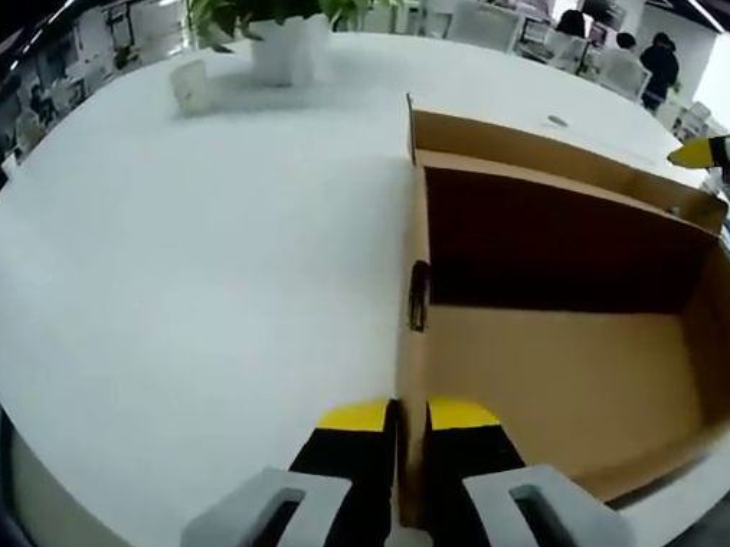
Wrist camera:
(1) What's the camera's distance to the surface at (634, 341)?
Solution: 6.6 in
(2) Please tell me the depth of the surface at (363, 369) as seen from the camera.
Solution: 6.9 in
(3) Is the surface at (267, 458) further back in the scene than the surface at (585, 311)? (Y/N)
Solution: N
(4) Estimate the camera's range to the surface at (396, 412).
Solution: 4.1 in
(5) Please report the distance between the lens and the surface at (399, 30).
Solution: 96.4 in
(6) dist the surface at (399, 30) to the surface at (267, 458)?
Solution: 138.7 in
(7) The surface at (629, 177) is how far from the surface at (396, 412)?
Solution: 15.0 in
